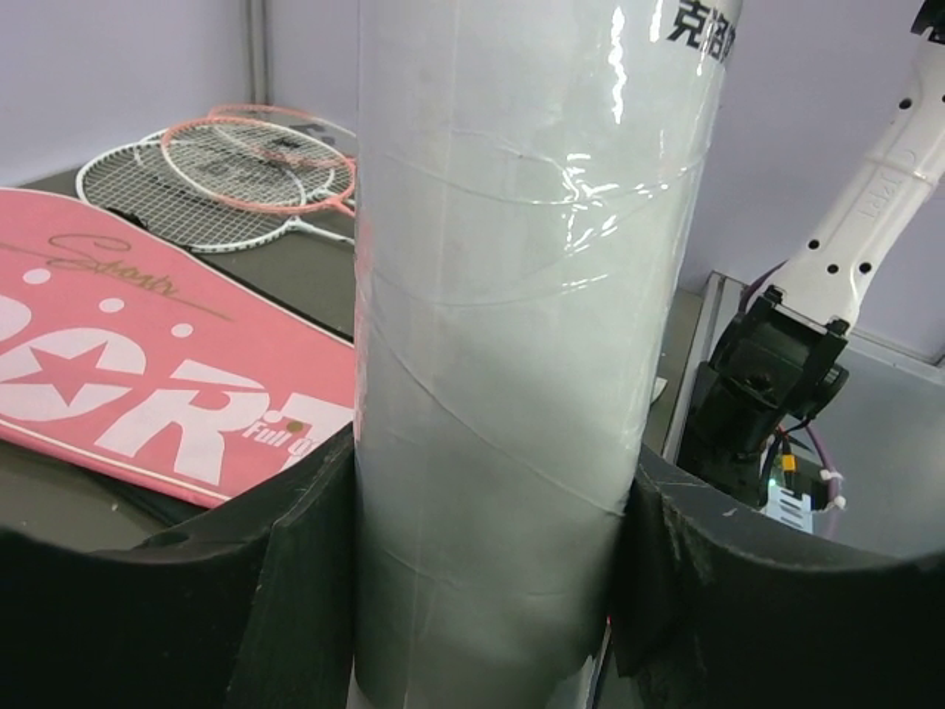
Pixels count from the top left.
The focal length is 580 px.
From the fingertips, the distance to the white tube at (502, 371) comes to 0.07 metres.
